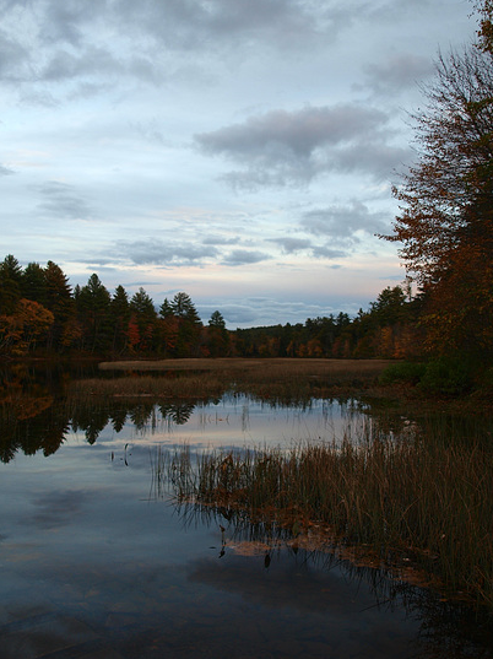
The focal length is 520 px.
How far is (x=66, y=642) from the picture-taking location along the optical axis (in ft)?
16.3

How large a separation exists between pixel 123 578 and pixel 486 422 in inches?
640

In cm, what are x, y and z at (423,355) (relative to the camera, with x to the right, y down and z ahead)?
(1157, 168, 3470)

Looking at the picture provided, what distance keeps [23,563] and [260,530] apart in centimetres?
346

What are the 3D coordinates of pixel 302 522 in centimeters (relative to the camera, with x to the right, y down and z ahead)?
(88, 306, 845)

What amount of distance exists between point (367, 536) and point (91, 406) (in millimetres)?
18669

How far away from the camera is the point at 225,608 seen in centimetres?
587

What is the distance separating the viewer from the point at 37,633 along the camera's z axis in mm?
5105

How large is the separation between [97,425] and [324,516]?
12.5 m

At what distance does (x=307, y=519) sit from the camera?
846cm

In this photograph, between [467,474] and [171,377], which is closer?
[467,474]

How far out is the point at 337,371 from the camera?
49.9 meters

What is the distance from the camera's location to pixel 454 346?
19921mm

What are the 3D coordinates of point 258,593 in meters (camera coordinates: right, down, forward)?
(0.13, 3.11, 6.26)

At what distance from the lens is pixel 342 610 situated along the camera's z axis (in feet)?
19.3

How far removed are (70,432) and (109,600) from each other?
40.5ft

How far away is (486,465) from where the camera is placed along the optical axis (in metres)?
8.76

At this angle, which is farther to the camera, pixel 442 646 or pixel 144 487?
pixel 144 487

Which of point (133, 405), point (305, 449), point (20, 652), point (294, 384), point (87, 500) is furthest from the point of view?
point (294, 384)

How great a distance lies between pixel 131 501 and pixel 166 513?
995mm

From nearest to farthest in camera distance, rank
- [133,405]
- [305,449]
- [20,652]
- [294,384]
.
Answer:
[20,652], [305,449], [133,405], [294,384]

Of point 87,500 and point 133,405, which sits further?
point 133,405

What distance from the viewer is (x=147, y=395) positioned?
29053mm
